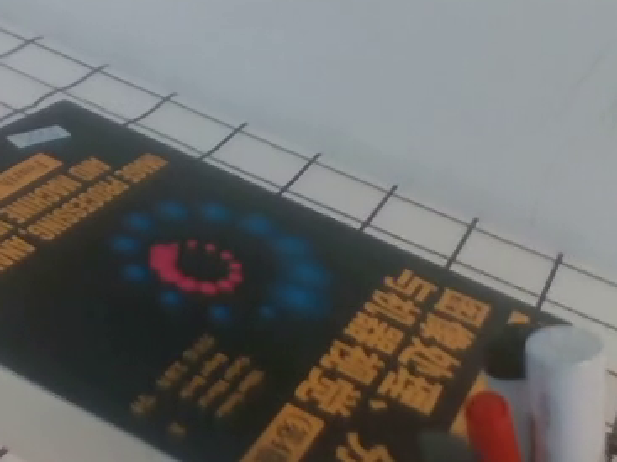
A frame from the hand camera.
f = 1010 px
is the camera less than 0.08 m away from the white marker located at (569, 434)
No.

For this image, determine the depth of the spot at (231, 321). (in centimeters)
37.4 cm.

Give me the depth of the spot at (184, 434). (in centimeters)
31.5 cm.

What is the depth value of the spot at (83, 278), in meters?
0.375 m.

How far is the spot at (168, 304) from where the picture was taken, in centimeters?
37.4 cm.

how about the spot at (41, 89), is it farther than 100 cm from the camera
No.

